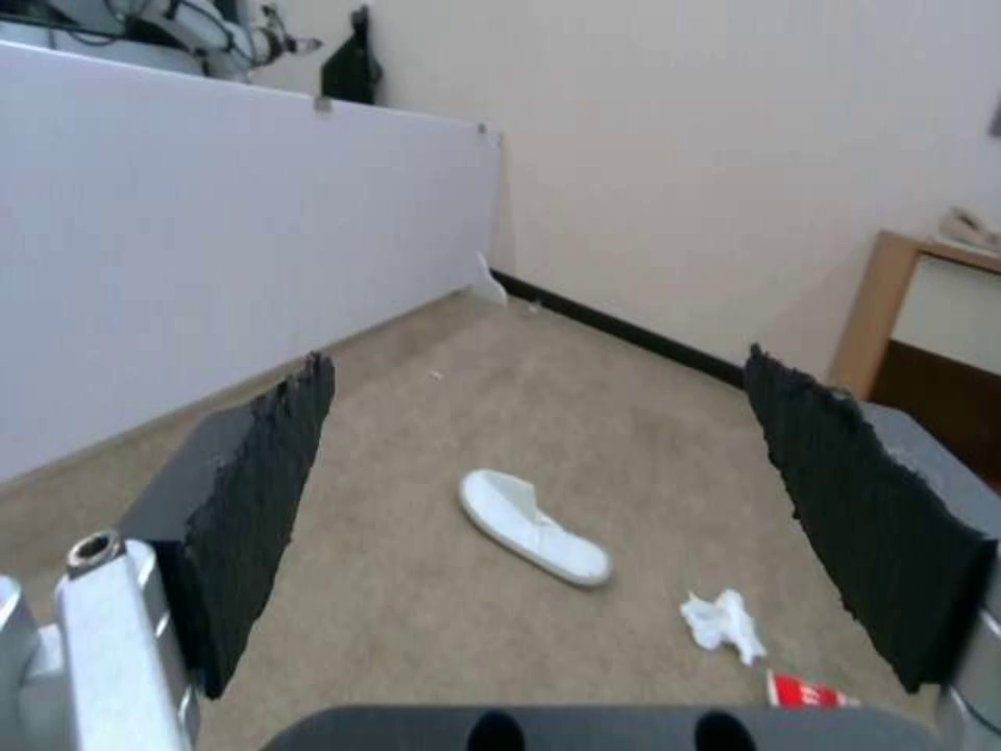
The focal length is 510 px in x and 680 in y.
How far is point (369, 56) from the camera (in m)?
1.850
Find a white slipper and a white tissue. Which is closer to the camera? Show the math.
White slipper: pixel (498, 502), depth ~ 81.9 cm
White tissue: pixel (721, 622), depth ~ 72.9 cm
Depths: 72.9 < 81.9
Closer: white tissue
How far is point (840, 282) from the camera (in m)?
1.415
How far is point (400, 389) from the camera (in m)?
1.108
